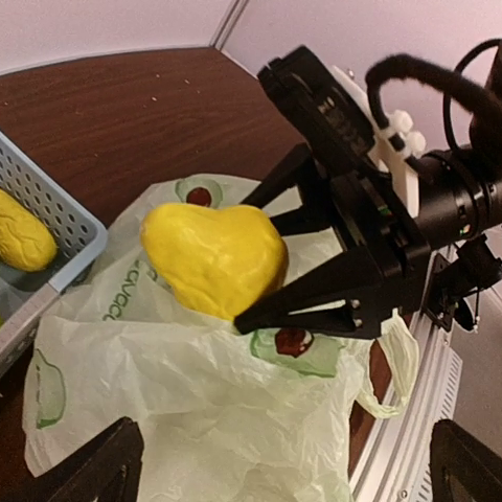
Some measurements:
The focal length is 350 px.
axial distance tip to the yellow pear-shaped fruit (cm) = 8.7
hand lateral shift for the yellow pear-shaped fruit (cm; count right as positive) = -3.4
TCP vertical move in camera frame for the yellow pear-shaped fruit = up
